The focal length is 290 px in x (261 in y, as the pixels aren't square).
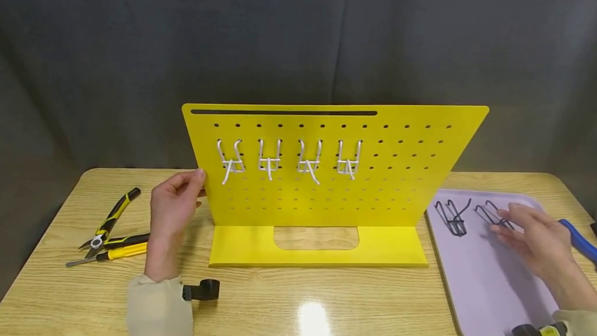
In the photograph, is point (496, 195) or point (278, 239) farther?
point (496, 195)

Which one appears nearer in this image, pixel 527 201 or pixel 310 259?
pixel 310 259

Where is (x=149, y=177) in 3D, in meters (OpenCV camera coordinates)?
(-0.305, 0.022, 0.583)

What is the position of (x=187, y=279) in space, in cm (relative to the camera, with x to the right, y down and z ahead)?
(-17.3, 19.1, 44.0)

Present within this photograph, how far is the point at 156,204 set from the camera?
36.8 centimetres

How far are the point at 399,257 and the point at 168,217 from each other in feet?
1.205

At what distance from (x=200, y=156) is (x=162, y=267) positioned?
15.9 centimetres

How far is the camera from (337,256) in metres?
0.481

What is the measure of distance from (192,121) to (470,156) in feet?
1.745

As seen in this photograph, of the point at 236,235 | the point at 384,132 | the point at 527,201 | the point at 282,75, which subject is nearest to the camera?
the point at 384,132

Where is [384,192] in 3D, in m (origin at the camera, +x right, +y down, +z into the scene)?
(0.133, 0.043, 0.461)

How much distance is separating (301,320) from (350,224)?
0.619ft

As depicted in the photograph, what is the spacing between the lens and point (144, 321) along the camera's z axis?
0.992ft

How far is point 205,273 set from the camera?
1.479ft

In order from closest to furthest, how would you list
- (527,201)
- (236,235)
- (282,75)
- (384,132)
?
(384,132) < (282,75) < (236,235) < (527,201)

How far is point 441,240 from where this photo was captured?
0.509 meters

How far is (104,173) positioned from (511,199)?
2.650ft

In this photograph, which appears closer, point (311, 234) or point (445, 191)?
point (311, 234)

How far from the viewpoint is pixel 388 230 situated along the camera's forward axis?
0.522 m

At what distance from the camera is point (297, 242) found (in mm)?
495

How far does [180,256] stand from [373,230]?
334mm

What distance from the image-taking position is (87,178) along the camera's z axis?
0.574m

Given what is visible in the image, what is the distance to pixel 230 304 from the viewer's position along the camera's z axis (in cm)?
42.0
